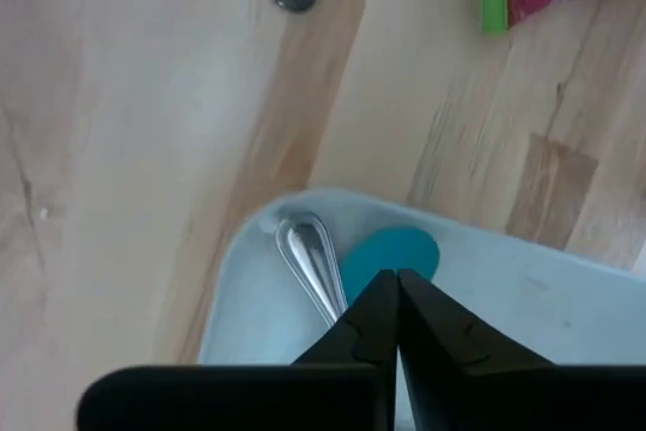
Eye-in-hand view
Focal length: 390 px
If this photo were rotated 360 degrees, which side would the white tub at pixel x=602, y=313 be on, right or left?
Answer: right
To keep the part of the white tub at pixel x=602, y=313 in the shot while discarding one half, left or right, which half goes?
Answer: left
